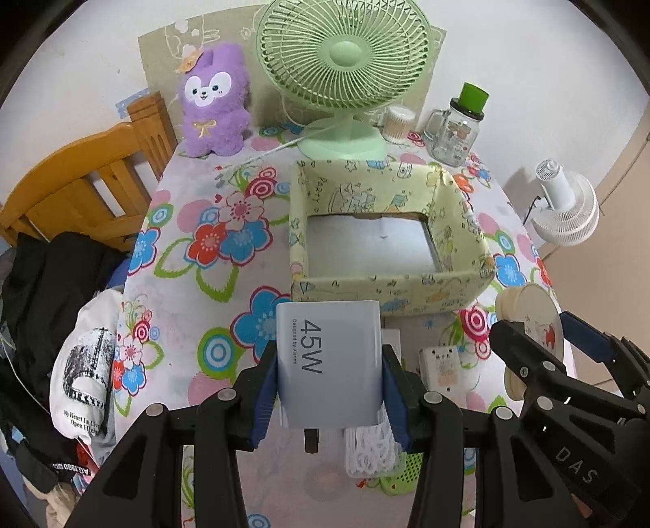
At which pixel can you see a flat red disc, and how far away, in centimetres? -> I can't answer that: there isn't a flat red disc in the photo.
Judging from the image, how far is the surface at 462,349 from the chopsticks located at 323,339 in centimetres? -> I don't see any chopsticks in this image.
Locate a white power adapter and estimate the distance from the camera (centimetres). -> 440,361, 24.1 centimeters
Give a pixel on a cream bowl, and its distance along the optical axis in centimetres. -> This photo doesn't show any cream bowl.
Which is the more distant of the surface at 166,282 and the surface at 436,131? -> The surface at 436,131
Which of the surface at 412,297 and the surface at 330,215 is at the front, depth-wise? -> The surface at 412,297
